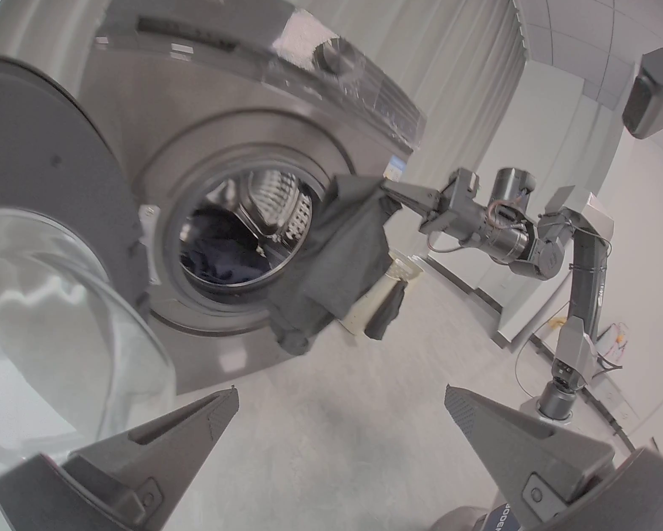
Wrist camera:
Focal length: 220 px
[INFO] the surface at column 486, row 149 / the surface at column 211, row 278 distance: 2.713 meters
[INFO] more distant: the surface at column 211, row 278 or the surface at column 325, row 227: The surface at column 211, row 278
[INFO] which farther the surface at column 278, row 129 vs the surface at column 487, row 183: The surface at column 487, row 183
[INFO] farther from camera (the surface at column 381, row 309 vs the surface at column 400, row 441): The surface at column 381, row 309
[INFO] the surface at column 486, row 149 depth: 1.889 meters
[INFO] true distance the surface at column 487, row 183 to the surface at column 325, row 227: 2.550 meters
